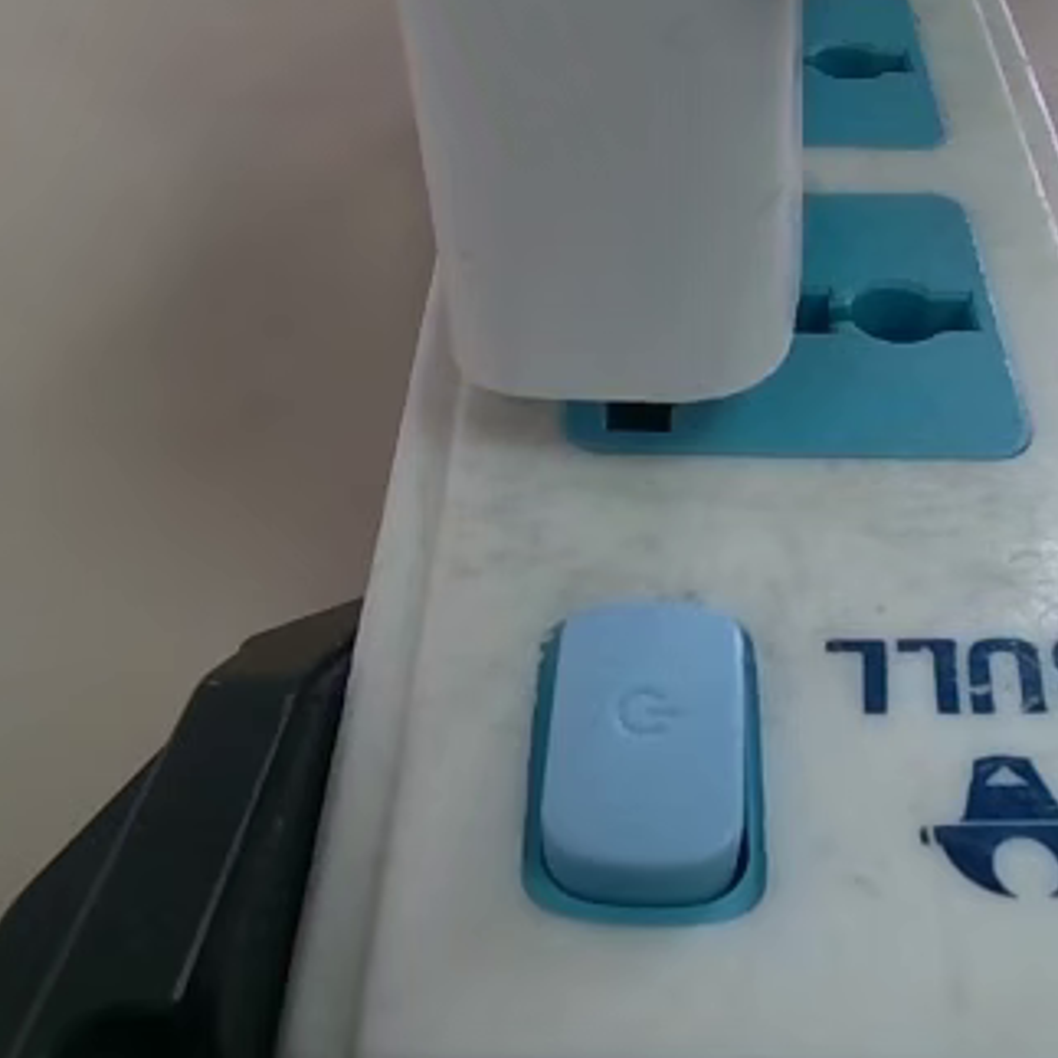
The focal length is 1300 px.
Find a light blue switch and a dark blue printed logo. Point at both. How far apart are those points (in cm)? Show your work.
Light blue switch: pixel (646, 751), depth: about 7.3 cm
Dark blue printed logo: pixel (990, 679), depth: about 8.0 cm
Gap in the image plane: about 2.2 cm
Depth gap = 8.0 - 7.3 = 0.7 cm
Total distance = sqrt(gap in the image plane^2 + depth gap^2) = sqrt(2.2^2 + 0.7^2) = 2.3 cm
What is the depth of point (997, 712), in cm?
7.9
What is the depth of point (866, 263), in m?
0.109
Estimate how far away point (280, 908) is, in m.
0.070
